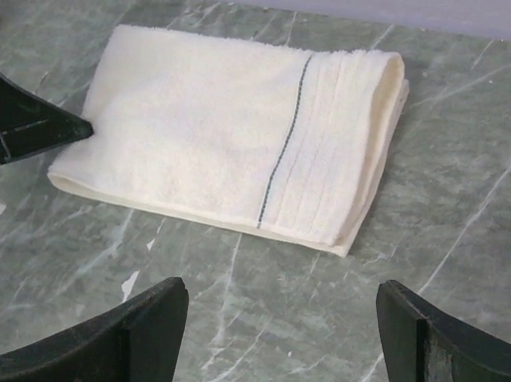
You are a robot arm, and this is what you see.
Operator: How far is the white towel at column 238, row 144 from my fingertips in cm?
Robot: about 23.2 cm
